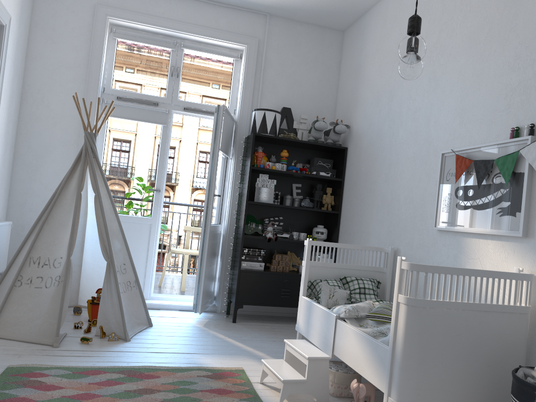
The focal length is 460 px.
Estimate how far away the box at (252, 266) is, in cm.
427.7
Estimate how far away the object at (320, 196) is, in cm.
446.9
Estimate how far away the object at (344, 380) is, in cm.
266.7
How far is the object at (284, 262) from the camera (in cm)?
441.0
